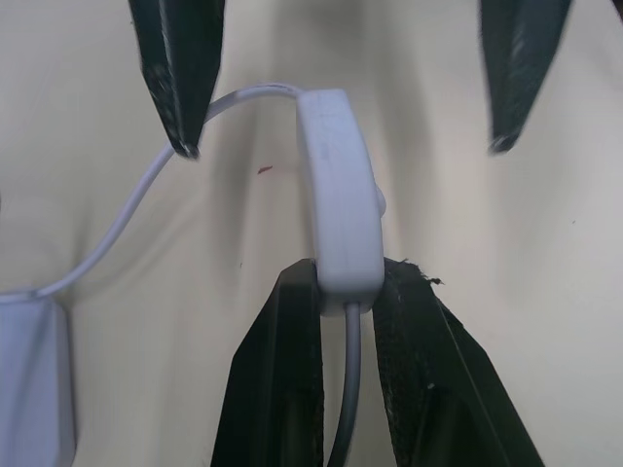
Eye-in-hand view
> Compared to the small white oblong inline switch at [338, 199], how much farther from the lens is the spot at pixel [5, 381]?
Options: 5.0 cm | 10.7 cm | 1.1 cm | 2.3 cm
5.0 cm
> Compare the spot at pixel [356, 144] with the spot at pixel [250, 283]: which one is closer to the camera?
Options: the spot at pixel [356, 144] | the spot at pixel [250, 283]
the spot at pixel [356, 144]
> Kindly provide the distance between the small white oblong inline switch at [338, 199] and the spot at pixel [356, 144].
1.5 cm
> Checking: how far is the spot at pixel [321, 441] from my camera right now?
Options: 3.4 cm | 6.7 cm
6.7 cm
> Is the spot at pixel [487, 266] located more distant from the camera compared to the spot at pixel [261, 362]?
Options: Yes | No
Yes
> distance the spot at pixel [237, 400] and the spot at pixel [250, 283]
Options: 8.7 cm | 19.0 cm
8.7 cm
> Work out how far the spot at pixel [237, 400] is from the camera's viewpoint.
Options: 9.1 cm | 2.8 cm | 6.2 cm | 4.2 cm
6.2 cm
